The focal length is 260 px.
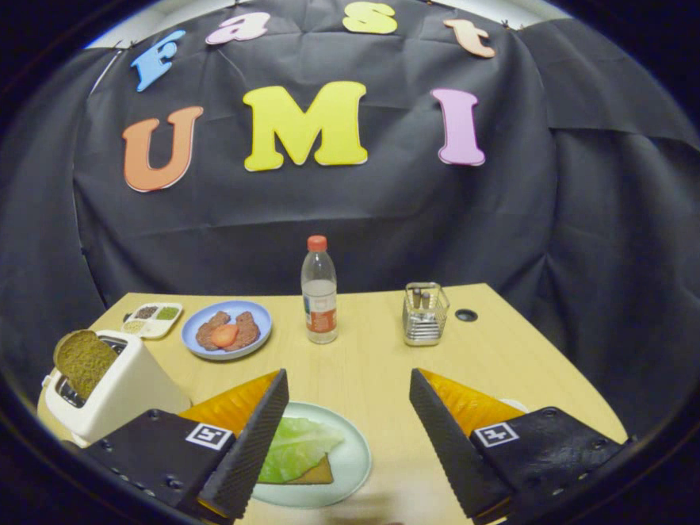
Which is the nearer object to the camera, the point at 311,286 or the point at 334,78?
the point at 311,286

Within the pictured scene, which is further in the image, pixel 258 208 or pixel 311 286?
pixel 258 208

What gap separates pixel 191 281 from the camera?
736 mm

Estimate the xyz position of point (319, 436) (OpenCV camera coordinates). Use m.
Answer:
(-0.040, 0.256, 0.251)

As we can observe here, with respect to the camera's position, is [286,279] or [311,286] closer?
[311,286]

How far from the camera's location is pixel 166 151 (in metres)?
0.58

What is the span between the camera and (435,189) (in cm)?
72.4

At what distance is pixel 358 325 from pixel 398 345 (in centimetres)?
11.4

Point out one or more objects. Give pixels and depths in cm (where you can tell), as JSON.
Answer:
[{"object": "bread slice", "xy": [84, 360]}, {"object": "leafy greens", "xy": [296, 447], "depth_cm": 22.5}, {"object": "worktop", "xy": [375, 370], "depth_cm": 40.6}, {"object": "small basket", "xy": [425, 315], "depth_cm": 45.9}, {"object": "bottle", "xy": [319, 290], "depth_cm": 43.9}, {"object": "wall", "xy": [589, 235]}]

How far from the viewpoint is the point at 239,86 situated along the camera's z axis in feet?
1.78

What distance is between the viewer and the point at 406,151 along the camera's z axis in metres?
0.68

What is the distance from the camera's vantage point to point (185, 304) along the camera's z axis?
0.61 meters

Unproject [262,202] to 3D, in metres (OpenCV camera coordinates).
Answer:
(-0.256, -0.201, 0.702)

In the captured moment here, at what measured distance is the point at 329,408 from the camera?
1.054ft

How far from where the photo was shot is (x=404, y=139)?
66.2cm

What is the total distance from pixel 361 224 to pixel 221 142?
528 mm

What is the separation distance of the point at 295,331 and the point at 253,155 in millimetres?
571

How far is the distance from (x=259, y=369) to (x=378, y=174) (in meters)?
0.65
